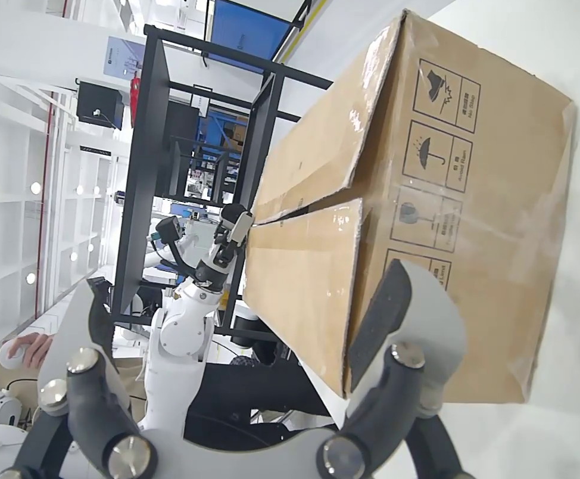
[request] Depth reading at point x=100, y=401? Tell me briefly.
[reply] About 2.5 inches from the camera.
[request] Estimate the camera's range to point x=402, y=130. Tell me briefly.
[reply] Estimated at 7.1 inches.
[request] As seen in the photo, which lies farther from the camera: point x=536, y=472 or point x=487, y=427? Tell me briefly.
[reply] Farther: point x=487, y=427
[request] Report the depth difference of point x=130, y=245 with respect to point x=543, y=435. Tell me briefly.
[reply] 22.1 inches behind.
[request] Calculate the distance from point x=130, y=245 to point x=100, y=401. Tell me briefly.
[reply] The distance is about 32.2 inches.
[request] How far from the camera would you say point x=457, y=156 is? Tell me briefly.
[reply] I'd say 7.6 inches.
